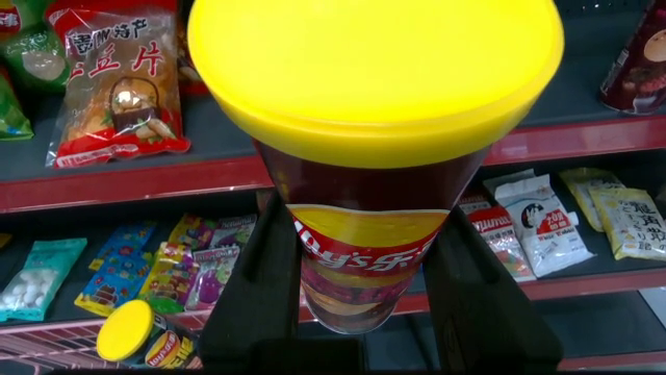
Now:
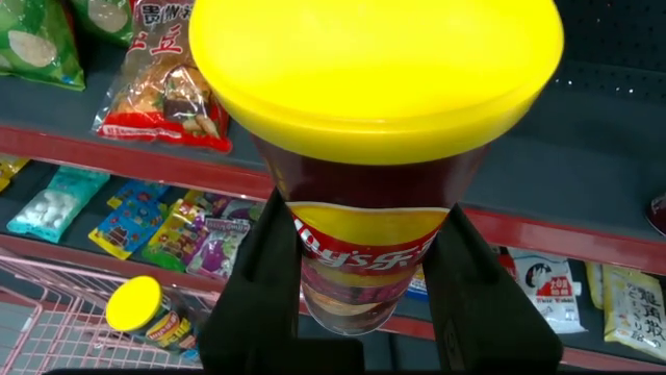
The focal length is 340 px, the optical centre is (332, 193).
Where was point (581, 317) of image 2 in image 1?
[585, 243]
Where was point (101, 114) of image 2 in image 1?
[53, 148]
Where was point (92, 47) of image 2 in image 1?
[36, 101]
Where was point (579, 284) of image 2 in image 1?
[574, 214]
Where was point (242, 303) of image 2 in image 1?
on the gripper
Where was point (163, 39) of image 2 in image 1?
[99, 60]
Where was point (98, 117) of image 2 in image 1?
[50, 151]
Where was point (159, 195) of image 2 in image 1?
[142, 245]
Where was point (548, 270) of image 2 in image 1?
[541, 208]
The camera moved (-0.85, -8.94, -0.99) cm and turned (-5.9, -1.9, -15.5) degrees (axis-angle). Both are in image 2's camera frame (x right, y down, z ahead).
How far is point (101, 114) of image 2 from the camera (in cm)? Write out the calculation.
Match in image 1: (53, 148)
Lens distortion: small
Corrected for the turn = (53, 148) rotated by (5.9, 1.9, 15.5) degrees = (90, 41)
Disparity in y = 41 - 114 = -73 px
Pixels from centre = 41 - 193 = -152 px
Depth = (focal length · move down - pixels from centre · move ahead) / disparity = (340 · (-8.94) - (-152) · (-0.99)) / (-73) = (-3039.6 - 150.48) / (-73) = -3190.08 / (-73) = 43.7 cm
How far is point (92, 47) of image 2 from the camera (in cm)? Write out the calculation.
Match in image 1: (36, 101)
Lens distortion: small
Corrected for the turn = (36, 101) rotated by (5.9, 1.9, 15.5) degrees = (83, -11)
Disparity in y = -11 - 47 = -58 px
Pixels from centre = -11 - 193 = -204 px
Depth = (focal length · move down - pixels from centre · move ahead) / disparity = (340 · (-8.94) - (-204) · (-0.99)) / (-58) = (-3039.6 - 201.96) / (-58) = -3241.56 / (-58) = 55.9 cm
